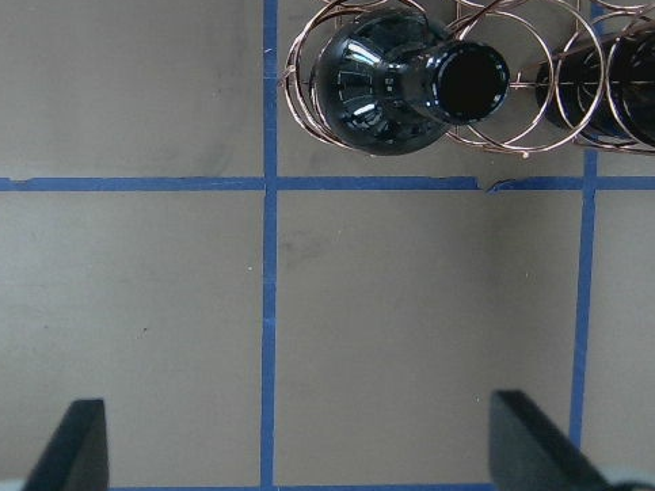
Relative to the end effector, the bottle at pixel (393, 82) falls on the right.
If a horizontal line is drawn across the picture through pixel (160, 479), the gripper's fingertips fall above it.
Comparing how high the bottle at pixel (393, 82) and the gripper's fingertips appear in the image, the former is higher.
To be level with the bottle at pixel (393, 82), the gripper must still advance 0.109 m.
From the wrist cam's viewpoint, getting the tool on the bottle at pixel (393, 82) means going up.
